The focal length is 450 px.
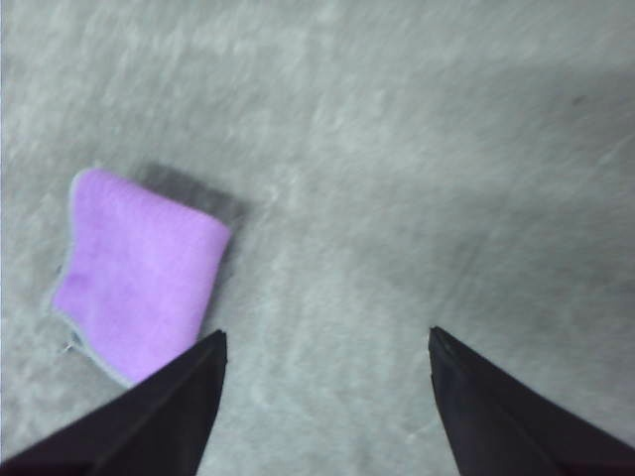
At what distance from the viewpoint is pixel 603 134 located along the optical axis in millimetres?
217

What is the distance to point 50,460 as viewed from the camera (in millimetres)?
67

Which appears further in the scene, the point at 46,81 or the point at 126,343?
the point at 46,81

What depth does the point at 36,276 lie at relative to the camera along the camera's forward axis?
1.206ft

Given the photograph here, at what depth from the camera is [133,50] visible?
383mm

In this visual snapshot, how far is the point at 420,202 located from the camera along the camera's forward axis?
247 mm

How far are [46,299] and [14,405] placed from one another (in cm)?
8.2

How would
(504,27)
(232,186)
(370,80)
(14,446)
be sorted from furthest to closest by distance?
(14,446)
(232,186)
(370,80)
(504,27)

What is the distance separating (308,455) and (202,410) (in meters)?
0.157

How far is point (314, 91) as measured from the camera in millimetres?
294

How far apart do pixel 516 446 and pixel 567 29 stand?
0.769 feet

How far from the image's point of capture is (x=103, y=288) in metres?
0.290

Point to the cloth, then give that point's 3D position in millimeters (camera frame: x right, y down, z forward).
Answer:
(140,269), at (-112, 20, 271)

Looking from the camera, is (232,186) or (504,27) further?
(232,186)

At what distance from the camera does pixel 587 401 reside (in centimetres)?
19.5

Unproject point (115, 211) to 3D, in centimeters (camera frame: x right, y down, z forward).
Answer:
(-13.1, -1.6, 28.0)

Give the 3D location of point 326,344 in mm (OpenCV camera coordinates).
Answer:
(0, 60, 250)

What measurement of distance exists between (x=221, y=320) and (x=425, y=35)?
0.214m
